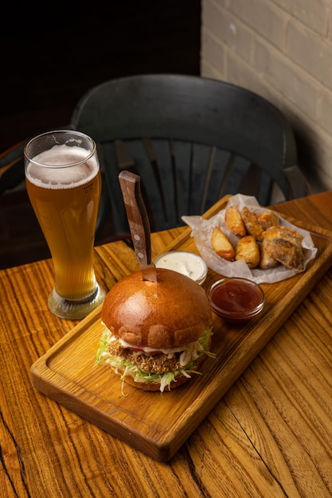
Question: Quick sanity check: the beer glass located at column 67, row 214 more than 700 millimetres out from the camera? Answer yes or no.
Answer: Yes.

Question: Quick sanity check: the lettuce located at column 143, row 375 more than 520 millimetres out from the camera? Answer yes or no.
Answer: Yes.

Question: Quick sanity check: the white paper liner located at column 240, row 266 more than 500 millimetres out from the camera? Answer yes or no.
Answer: Yes.

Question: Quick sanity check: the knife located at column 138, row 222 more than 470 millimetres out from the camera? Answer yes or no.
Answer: Yes.

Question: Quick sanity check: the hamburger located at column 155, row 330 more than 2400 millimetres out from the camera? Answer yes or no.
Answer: No.

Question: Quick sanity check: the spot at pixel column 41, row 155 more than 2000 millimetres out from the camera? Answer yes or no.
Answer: No.

